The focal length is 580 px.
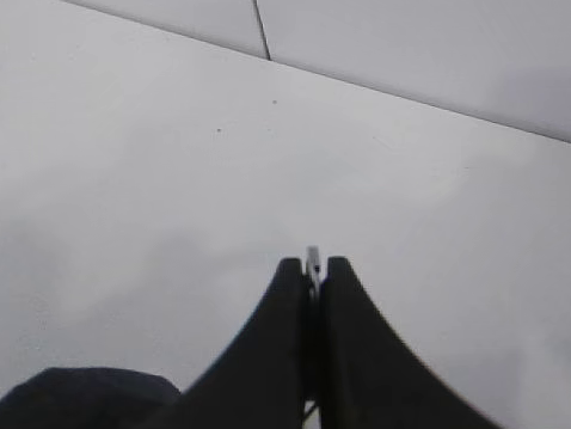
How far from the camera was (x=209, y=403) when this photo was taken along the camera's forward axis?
0.238ft

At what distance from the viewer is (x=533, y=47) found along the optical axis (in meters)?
0.326

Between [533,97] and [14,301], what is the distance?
1.122 feet

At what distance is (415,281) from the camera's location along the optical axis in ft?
1.072

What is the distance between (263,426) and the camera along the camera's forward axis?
6.7 centimetres

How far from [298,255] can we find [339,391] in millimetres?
276

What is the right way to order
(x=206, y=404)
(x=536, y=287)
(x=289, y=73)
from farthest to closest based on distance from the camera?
(x=289, y=73) > (x=536, y=287) > (x=206, y=404)

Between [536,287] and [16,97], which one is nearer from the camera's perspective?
[536,287]

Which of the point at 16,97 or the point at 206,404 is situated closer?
the point at 206,404

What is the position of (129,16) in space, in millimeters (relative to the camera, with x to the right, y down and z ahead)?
(-134, -171, 505)

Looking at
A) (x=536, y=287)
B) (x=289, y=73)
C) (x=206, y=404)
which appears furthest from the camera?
(x=289, y=73)

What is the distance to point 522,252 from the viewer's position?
1.061 feet

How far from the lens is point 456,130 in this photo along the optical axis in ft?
1.240

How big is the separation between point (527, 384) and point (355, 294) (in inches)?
8.83

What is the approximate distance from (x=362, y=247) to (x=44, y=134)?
26.1cm

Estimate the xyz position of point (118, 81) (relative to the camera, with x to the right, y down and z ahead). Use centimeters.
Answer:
(-13.1, -10.5, 46.7)

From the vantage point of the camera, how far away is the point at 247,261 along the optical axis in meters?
0.355

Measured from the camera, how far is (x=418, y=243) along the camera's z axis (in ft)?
1.113

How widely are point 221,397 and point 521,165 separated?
1.064ft

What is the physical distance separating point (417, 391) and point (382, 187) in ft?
0.975

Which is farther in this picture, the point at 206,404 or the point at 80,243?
the point at 80,243

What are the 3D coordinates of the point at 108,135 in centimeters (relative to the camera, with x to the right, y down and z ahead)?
(-13.0, -5.8, 43.6)

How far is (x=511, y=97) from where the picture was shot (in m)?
0.365
